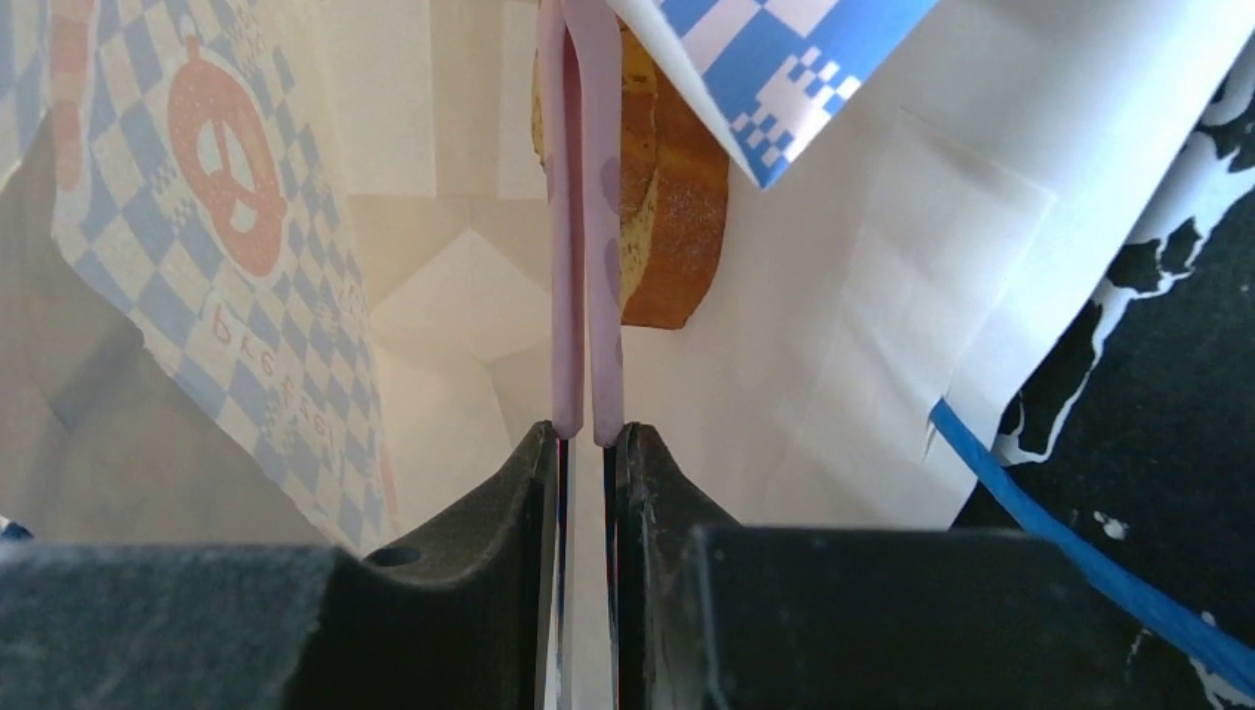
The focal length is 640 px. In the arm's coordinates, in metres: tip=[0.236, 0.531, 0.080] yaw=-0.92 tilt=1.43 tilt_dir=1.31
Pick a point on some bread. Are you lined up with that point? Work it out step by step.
Bread: at (651, 198)
Spot straight below the gripper: (811, 429)
Gap right in the picture ≈ -0.040 m
Gap up in the picture ≈ 0.068 m
Picture right, in the arm's axes = (cos(yaw), sin(yaw)) = (cos(-0.92), sin(-0.92)) = (0.606, -0.796)
Picture up, in the arm's axes = (-sin(yaw), cos(yaw)) = (0.796, 0.606)
Move = gap right × picture right + gap up × picture up = -0.040 × (0.606, -0.796) + 0.068 × (0.796, 0.606) = (0.030, 0.073) m
New position = tip + move = (0.236, 0.531) + (0.030, 0.073) = (0.266, 0.604) m
Length of the move = √(0.030² + 0.073²) = 0.079 m
Lined up (within 0.02 m)? 0.079 ≥ 0.02, so no
